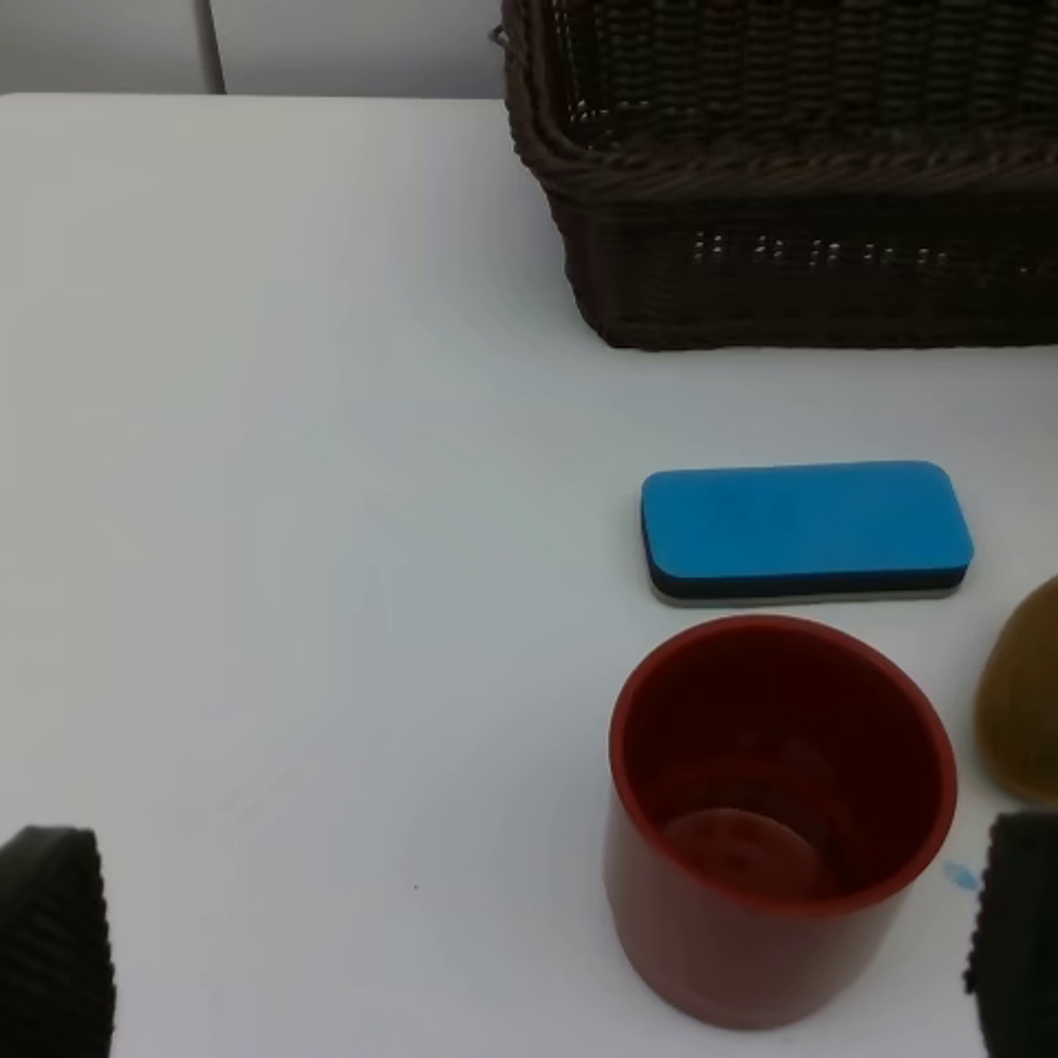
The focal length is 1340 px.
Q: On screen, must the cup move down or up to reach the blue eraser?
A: up
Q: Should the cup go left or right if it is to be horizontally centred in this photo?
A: left
